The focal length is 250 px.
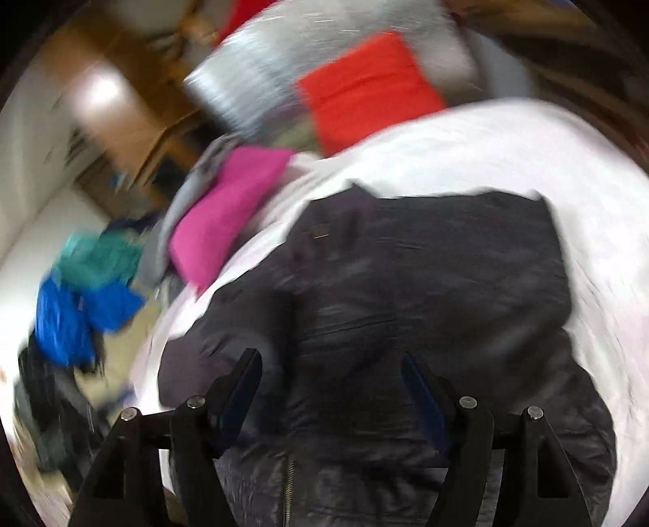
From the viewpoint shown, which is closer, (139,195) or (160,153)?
(160,153)

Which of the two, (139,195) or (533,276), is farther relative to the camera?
(139,195)

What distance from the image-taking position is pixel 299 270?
0.324 metres

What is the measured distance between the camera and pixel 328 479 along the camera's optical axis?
14.6 centimetres

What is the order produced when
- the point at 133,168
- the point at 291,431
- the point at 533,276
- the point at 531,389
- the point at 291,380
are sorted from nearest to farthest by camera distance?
the point at 531,389 → the point at 533,276 → the point at 291,431 → the point at 291,380 → the point at 133,168

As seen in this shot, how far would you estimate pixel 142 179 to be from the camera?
2.750 ft

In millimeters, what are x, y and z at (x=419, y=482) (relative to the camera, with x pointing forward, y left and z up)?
(116, -59, -128)

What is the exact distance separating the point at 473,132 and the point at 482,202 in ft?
0.813

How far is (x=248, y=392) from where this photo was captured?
0.093 metres

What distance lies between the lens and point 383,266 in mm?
243

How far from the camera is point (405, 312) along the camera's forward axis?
20.3 centimetres

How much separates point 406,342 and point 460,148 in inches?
13.24

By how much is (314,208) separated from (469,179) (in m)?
0.240

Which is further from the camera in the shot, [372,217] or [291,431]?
[372,217]

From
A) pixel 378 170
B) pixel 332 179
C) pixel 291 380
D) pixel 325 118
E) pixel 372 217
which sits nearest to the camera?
pixel 291 380

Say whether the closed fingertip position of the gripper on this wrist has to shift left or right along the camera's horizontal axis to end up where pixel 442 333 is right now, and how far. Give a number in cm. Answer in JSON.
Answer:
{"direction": "right", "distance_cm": 8.6}

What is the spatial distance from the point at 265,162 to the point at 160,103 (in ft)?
2.503

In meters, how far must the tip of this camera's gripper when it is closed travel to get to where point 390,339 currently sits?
0.085

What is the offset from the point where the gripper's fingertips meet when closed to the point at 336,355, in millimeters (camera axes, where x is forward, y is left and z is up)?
(87, -6, -27)

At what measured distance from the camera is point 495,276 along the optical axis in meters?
0.166

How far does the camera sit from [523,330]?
129 millimetres

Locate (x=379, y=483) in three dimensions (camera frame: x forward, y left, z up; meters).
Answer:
(0.128, -0.035, -0.136)

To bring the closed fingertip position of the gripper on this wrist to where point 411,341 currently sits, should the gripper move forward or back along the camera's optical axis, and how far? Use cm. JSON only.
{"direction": "forward", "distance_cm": 5.6}

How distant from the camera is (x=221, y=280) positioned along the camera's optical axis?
0.510m

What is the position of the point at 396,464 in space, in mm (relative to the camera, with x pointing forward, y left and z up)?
(133, -46, -122)

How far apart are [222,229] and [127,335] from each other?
53.3 centimetres

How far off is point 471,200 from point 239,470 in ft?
1.210
